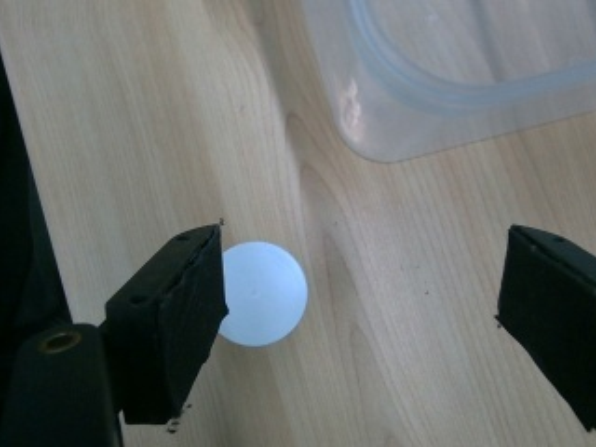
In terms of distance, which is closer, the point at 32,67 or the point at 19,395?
the point at 19,395

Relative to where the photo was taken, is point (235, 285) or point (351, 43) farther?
point (351, 43)

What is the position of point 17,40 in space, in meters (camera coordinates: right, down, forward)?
(-0.145, -0.095, 0.219)

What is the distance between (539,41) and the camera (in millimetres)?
223

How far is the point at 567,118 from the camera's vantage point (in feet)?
0.723

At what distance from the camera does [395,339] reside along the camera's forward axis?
20.8cm

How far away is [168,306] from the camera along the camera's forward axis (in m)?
0.070

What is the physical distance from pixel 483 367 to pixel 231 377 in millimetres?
131

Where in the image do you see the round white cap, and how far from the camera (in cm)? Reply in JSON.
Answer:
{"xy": [265, 295], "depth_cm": 15.7}

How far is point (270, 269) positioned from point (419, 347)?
0.334 ft

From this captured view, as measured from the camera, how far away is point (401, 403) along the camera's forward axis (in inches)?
8.09

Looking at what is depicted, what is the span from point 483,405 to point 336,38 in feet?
0.698

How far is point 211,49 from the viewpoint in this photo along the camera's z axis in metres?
0.220

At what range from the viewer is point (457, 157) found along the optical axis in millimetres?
217

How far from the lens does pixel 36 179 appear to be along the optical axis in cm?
21.4

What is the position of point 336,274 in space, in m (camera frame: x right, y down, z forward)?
(0.020, 0.027, 0.211)

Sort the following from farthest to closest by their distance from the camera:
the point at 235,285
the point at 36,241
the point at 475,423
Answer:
the point at 36,241
the point at 475,423
the point at 235,285

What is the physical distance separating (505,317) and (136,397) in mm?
81
